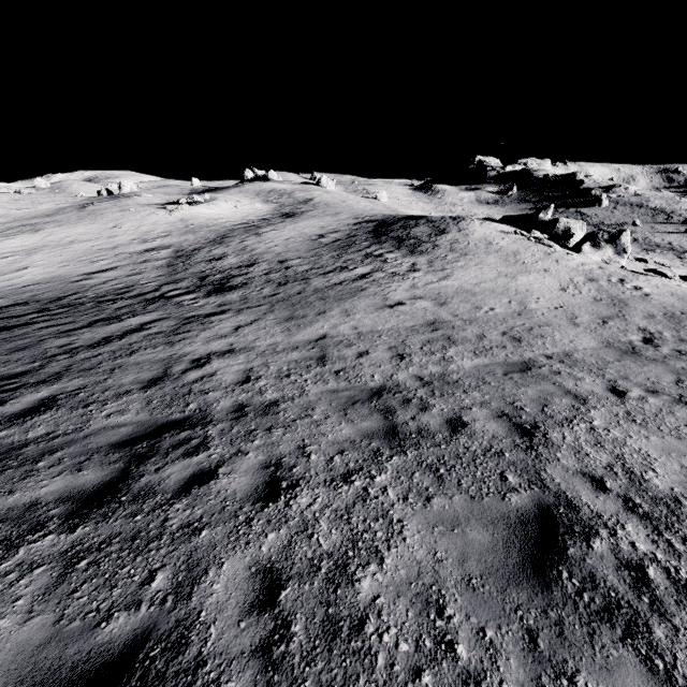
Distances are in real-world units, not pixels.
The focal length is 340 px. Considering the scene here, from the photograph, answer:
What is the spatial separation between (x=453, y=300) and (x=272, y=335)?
8001 mm

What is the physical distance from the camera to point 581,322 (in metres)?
12.5

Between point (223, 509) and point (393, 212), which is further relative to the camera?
point (393, 212)

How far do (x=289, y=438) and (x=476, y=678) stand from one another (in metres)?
3.77

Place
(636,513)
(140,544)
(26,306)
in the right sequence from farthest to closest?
(26,306), (636,513), (140,544)

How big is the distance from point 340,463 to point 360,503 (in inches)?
34.7

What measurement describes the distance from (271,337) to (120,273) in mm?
16549

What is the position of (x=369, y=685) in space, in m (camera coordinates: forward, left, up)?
(2.34, -0.18, -2.33)

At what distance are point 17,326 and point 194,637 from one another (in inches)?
620

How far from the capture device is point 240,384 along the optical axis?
7883 millimetres

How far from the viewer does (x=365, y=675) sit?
7.86 ft

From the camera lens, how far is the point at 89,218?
113 ft

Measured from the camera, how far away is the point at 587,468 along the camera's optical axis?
15.3 ft

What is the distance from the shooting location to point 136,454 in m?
5.26

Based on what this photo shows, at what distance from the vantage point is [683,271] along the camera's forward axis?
33094mm

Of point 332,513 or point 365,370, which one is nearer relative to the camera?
point 332,513

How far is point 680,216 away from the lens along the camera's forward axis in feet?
224

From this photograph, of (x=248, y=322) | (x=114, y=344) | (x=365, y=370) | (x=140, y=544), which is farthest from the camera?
(x=248, y=322)

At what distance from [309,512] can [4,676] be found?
100 inches

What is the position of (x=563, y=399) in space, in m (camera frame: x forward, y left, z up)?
(6.80, -4.35, -1.12)

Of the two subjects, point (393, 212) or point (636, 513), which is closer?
point (636, 513)

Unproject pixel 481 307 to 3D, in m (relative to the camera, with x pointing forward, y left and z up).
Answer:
(13.92, -5.59, 1.46)

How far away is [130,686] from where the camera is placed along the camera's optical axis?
7.64 feet
